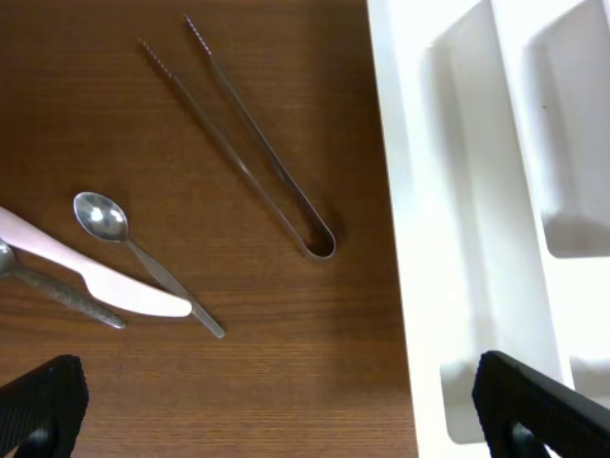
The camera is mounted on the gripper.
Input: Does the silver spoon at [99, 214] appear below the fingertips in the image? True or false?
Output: False
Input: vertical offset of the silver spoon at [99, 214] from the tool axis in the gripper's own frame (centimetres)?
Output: Down: 4.2 centimetres
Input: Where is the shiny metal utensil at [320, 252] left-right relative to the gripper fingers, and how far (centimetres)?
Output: Right: 2.8 centimetres
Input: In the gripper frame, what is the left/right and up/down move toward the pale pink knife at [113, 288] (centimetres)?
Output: Left: 11.8 centimetres, then down: 9.0 centimetres
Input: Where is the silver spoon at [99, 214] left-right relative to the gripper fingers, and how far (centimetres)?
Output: Left: 12.6 centimetres
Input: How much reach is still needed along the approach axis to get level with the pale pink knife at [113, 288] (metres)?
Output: 0.169 metres
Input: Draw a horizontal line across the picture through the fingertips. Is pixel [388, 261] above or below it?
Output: Above
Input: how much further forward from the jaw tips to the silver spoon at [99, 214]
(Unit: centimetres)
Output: 18.7 centimetres
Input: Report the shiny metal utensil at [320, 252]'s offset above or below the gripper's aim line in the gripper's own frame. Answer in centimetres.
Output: Down: 7.4 centimetres
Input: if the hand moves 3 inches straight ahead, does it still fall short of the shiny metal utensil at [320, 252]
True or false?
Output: True
